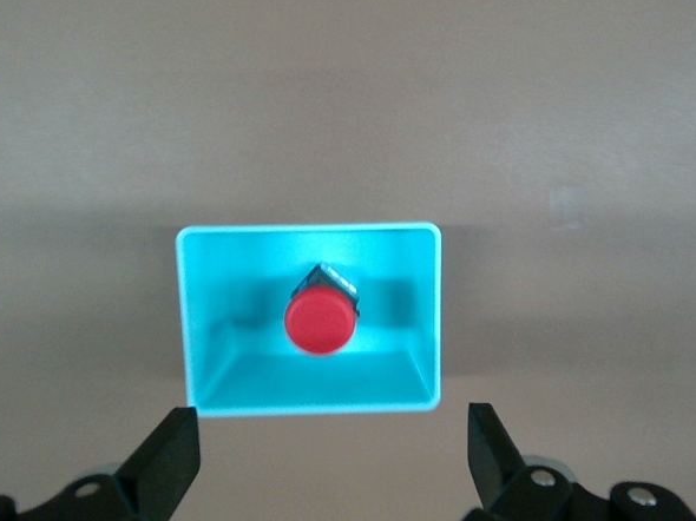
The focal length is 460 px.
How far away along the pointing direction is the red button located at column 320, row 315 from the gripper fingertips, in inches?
3.2 in
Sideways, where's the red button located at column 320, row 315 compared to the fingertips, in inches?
Left 0.5 in
